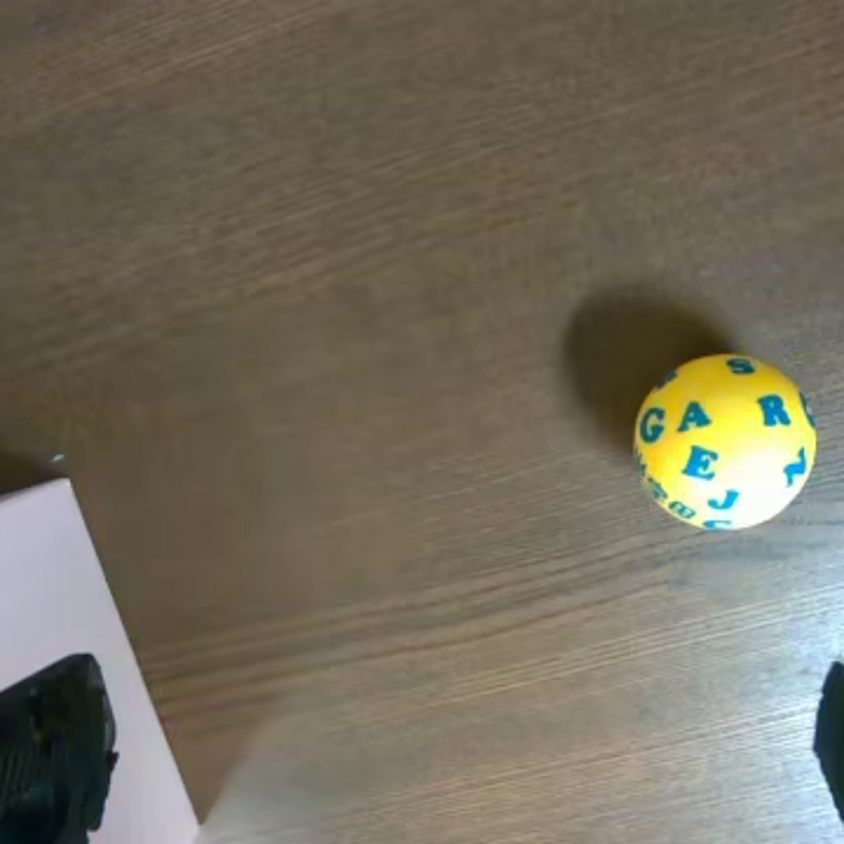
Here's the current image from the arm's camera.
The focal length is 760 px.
**Current distance from fingertips to the ball (inches)? Just the number.**
7.5

